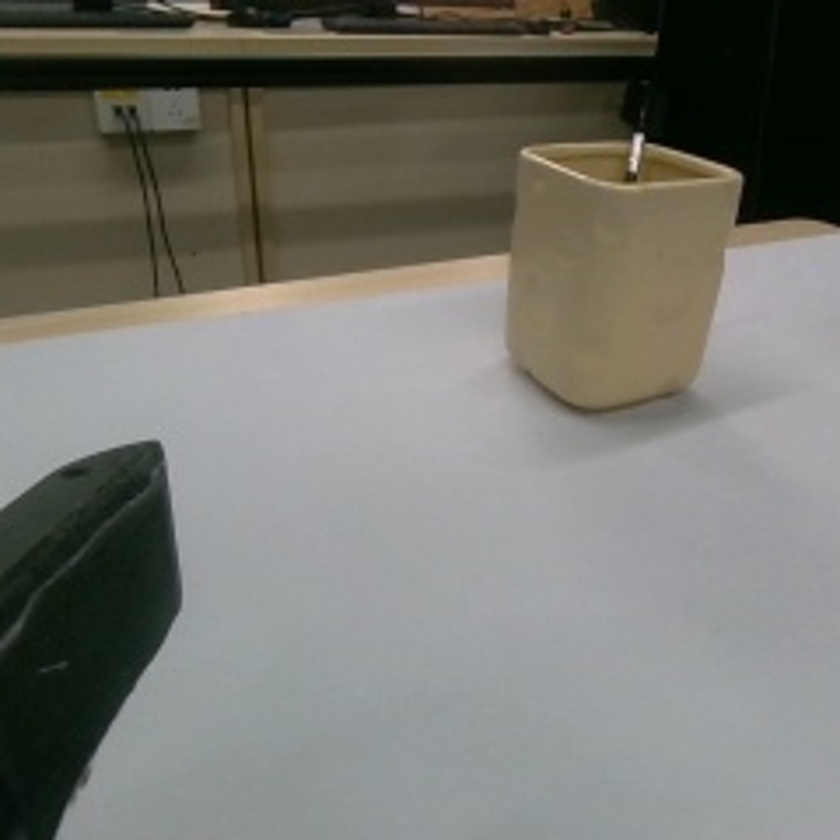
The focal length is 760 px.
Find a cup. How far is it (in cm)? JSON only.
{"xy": [617, 243], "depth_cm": 31.3}
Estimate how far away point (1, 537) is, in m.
0.070
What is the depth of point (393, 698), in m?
0.216
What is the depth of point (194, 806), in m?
0.185
